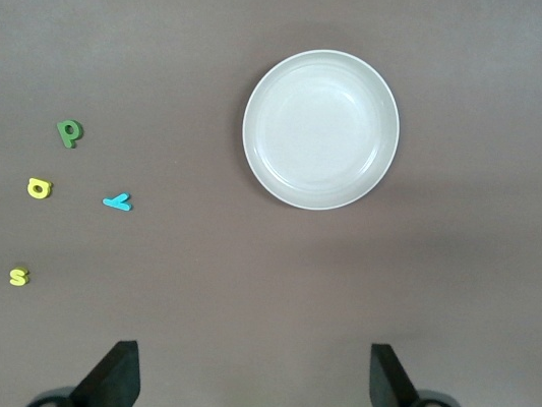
Question: If I'm looking through this camera, how far away is point (534, 35)?
(A) 0.230 metres
(B) 0.492 metres
Answer: B

Question: Depth estimate for point (291, 187), please.
(A) 0.523 metres
(B) 0.987 metres
Answer: A

Question: How far does point (306, 275) lie from the point of view of this shot?
(A) 0.570 metres
(B) 0.364 metres
(C) 0.892 metres
Answer: A

Question: Find the distance between point (198, 284) and the camera.
(A) 0.844 metres
(B) 0.383 metres
(C) 0.568 metres
Answer: C

Question: What depth would a depth sensor at the camera report for point (292, 313)?
(A) 0.310 metres
(B) 1.109 metres
(C) 0.587 metres
Answer: C

Question: I'd like the distance from the camera to point (264, 301).
(A) 0.274 metres
(B) 2.596 metres
(C) 1.227 metres
(D) 0.580 metres
Answer: D

